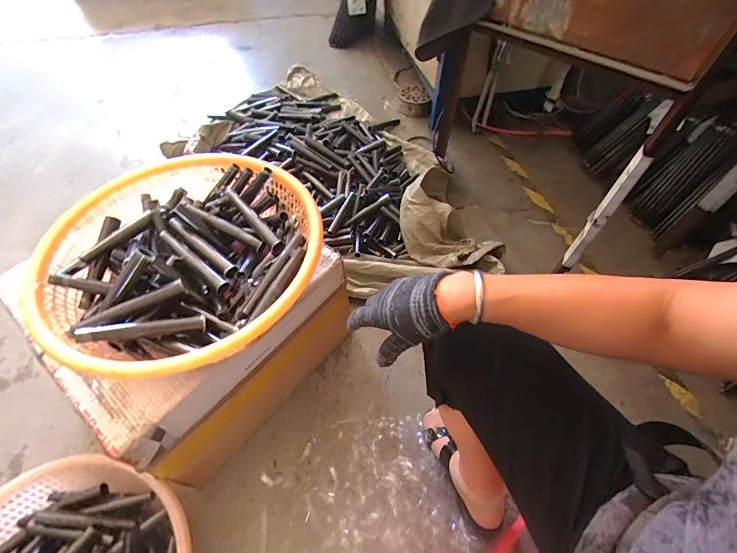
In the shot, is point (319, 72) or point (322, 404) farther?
point (319, 72)

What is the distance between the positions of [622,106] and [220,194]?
1.29m

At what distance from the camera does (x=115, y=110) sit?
4.933ft

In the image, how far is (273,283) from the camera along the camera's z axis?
536mm

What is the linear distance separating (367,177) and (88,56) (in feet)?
5.59

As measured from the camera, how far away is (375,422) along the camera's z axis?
0.78m

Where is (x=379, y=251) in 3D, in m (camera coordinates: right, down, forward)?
(0.031, -0.070, 1.043)

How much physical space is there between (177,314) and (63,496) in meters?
0.42

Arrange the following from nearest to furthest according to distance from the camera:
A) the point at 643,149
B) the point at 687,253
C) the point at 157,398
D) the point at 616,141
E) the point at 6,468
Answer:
1. the point at 157,398
2. the point at 643,149
3. the point at 6,468
4. the point at 687,253
5. the point at 616,141

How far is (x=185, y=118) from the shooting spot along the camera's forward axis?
143.1cm

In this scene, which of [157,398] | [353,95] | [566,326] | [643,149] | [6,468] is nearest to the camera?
[566,326]

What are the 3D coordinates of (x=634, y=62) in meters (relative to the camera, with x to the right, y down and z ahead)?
(0.442, -0.356, 0.612)

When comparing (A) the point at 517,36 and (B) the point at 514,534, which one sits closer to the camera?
(B) the point at 514,534

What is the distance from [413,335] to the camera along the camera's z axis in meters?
0.41

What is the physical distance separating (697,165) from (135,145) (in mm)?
1829

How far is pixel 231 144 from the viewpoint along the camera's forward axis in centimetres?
125.5

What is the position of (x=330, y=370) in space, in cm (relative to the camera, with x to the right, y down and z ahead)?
(-8.8, 22.0, 85.7)

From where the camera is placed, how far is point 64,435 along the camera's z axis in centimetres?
75.4

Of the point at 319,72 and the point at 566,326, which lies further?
the point at 319,72

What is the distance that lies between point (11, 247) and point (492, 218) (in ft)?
4.64

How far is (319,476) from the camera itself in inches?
28.52

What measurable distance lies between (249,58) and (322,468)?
1872mm

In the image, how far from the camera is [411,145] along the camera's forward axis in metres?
1.32
